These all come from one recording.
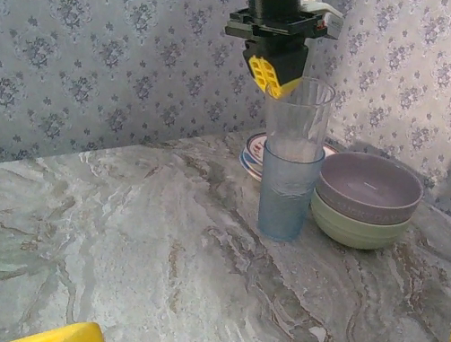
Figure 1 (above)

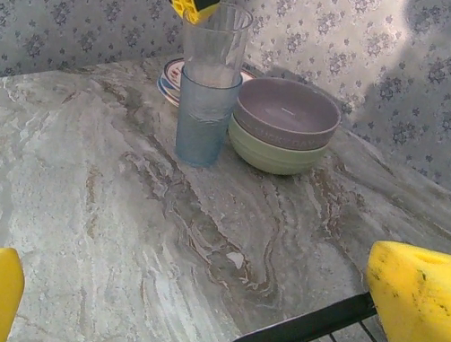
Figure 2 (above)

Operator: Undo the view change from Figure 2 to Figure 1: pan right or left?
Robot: right
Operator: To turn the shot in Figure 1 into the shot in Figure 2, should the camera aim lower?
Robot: yes
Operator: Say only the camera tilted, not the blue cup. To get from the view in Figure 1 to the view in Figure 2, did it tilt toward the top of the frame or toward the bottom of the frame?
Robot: toward the bottom of the frame
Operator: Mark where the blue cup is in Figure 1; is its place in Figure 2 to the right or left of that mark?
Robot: left
